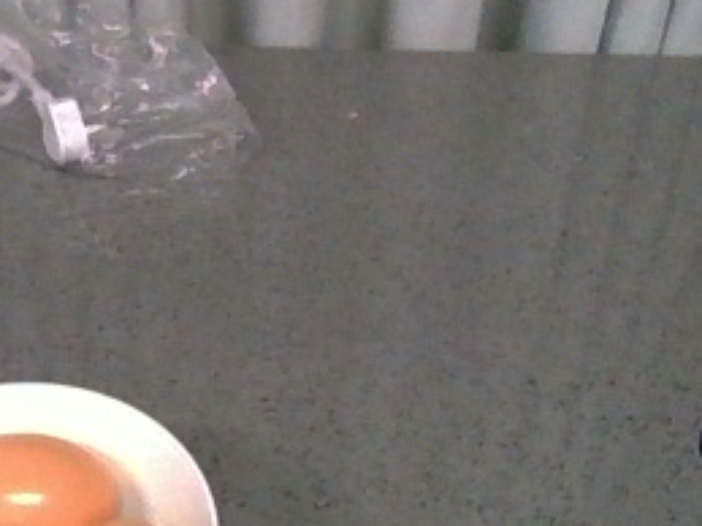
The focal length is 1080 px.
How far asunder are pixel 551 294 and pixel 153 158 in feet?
0.656

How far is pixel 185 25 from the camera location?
2.223ft

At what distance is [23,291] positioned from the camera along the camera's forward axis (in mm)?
451

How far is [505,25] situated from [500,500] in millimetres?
418

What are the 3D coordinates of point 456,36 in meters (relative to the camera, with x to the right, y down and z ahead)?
(0.067, -0.146, 0.704)

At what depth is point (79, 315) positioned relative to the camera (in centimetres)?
44.3

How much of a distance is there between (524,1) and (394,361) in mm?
361

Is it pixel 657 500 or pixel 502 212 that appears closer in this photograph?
pixel 657 500

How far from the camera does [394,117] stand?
1.999 ft

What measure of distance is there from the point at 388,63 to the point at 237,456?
1.119 ft

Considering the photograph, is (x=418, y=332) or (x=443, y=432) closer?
(x=443, y=432)

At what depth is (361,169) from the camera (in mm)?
562

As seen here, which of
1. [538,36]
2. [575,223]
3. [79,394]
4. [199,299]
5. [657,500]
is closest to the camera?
[79,394]

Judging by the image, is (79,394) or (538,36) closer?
(79,394)

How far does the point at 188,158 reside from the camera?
1.781ft

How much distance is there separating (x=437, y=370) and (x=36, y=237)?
0.188 meters

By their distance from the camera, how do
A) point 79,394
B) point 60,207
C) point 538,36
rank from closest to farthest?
point 79,394 → point 60,207 → point 538,36

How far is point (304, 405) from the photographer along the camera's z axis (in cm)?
41.6

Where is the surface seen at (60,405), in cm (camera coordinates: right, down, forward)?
(-9.2, 4.5, 33.9)

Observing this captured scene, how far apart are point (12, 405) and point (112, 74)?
0.248 meters

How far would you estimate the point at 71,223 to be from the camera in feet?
1.628

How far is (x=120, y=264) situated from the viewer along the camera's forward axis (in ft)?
1.558

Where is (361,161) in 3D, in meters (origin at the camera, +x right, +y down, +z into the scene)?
(0.005, -0.053, 0.567)
